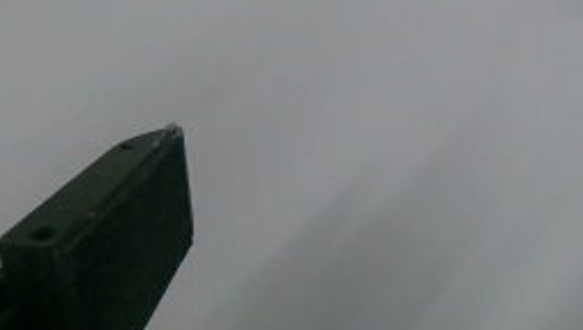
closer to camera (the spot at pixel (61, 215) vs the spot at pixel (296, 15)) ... the spot at pixel (61, 215)
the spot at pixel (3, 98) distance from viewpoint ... 183 millimeters
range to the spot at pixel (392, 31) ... 169 millimeters
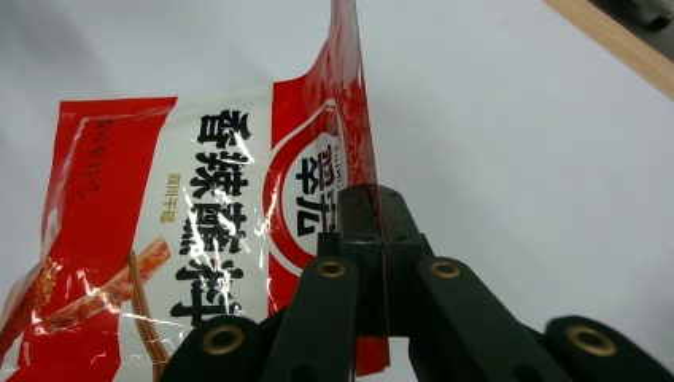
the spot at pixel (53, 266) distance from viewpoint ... 149 millimeters
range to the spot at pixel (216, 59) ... 233 millimeters
